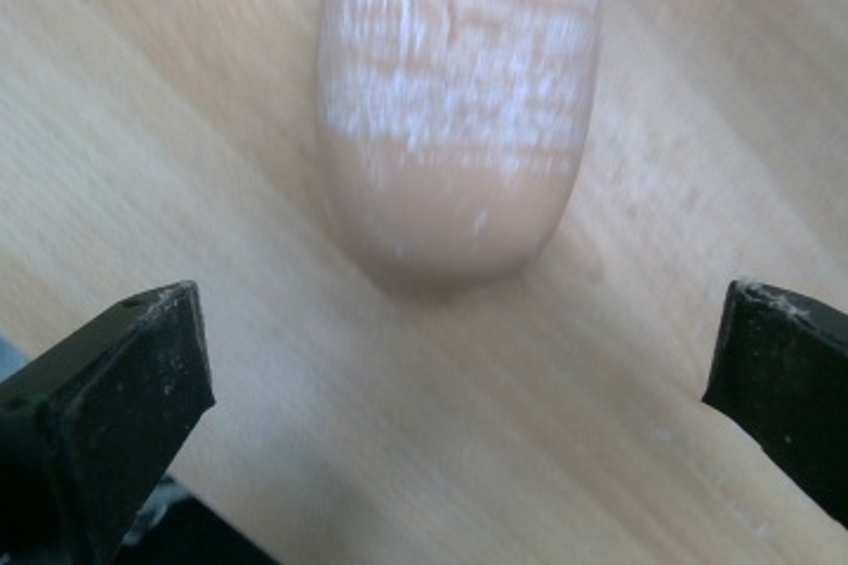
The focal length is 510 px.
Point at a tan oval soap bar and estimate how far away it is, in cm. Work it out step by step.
Pixel: (458, 76)
Opposite edges: (321, 142), (583, 142)
Size in pixels = 583 − 321 = 262 px
Actual size ≈ 5.4 cm
Distance from the camera = focal length × actual size / size in pixels = 510 × 5.4 / 262 = 10.5 cm
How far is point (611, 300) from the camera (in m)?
0.135
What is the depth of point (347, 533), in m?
0.148
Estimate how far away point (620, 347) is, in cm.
13.7
